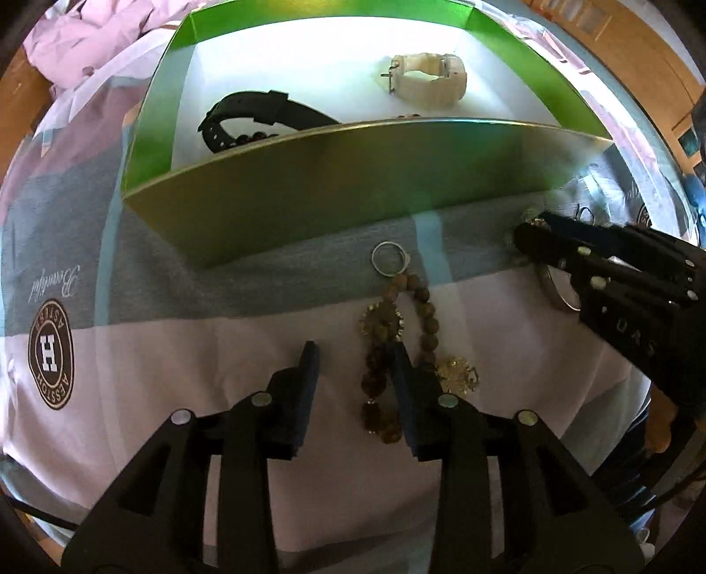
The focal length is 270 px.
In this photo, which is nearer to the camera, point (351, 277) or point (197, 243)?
point (197, 243)

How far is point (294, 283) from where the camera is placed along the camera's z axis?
0.421ft

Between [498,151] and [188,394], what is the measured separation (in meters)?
0.186

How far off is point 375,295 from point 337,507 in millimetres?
112

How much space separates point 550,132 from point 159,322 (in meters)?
0.217

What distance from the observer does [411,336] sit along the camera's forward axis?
12.8 cm

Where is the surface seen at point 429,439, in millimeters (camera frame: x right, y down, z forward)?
(22, 45, 65)

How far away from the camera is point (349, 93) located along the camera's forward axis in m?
0.168

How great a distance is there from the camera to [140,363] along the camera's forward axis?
10.8 cm

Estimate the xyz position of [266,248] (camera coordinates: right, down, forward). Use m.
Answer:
(-0.042, -0.016, 0.128)

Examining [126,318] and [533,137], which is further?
[126,318]

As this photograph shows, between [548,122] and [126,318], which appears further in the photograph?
[548,122]

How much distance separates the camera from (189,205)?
0.075m

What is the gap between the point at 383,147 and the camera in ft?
0.266

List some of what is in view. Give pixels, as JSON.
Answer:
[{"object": "wooden bead bracelet", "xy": [397, 336]}]

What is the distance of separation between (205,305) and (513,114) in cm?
29.0

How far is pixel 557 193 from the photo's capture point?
166 mm

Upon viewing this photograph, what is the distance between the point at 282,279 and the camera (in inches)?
5.04
